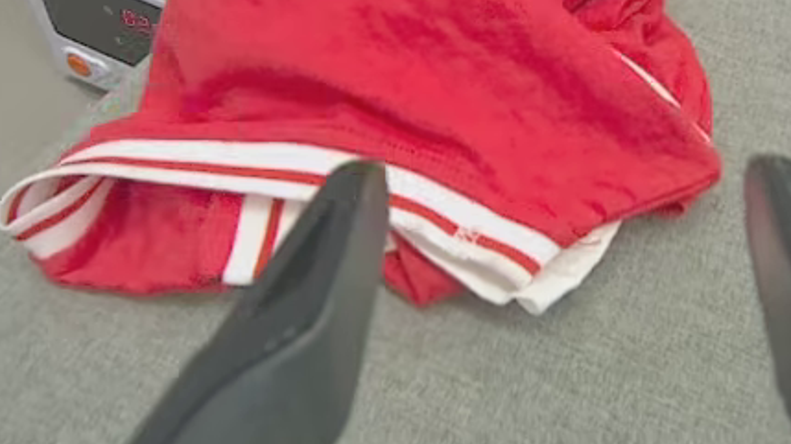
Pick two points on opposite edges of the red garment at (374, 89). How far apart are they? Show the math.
Real size ~ 15.1 cm
Endpoints: (169, 2), (659, 211)
Size in the image = sqrt((659 - 169)**2 + (211 - 2)**2) = 533 px
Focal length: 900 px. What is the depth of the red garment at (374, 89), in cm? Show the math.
Depth = focal length * real size / size in the image = 900 * 15.1 / 533 = 25.5 cm
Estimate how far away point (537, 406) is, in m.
0.23
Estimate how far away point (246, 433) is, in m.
0.07
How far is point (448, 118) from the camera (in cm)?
23.6
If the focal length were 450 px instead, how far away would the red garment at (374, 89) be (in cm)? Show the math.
Depth = focal length * real size / size in the image = 450 * 15.1 / 533 = 12.7 cm
